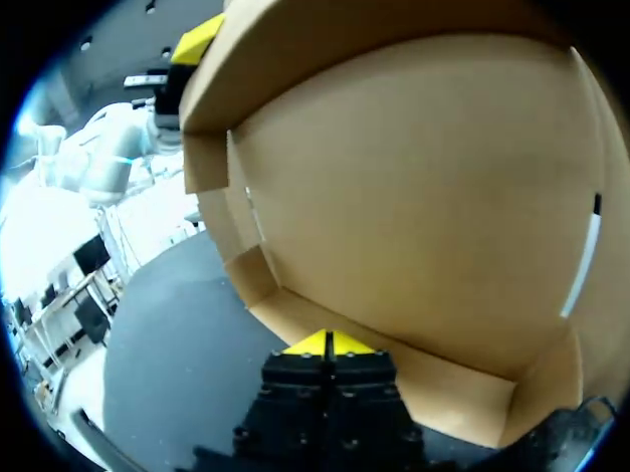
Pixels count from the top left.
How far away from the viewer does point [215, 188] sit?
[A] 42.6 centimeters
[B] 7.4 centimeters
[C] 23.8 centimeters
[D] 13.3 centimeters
D
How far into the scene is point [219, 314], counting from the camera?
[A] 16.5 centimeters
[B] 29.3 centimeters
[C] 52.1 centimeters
A
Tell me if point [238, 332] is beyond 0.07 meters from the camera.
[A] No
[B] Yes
B
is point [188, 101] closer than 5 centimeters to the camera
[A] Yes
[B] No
B
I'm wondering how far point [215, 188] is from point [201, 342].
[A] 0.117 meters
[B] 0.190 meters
A
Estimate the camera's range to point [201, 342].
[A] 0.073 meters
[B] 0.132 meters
B
